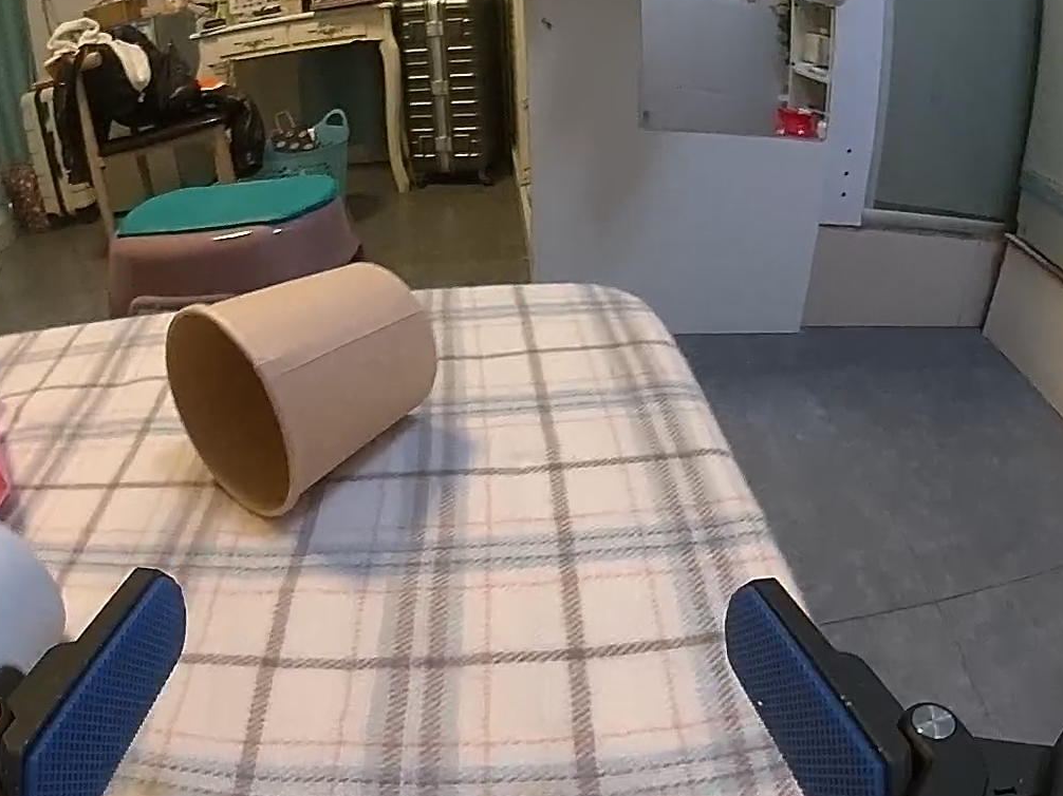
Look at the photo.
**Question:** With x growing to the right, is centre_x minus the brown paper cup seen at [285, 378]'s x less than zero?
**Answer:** No.

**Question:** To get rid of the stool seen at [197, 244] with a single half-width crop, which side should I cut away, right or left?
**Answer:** Left.

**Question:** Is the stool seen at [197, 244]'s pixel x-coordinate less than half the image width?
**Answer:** Yes.

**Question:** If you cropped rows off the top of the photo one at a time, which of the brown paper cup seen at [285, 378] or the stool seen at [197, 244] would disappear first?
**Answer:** The stool.

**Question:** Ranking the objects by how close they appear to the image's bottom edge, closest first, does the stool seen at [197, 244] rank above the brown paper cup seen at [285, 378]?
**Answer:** No.

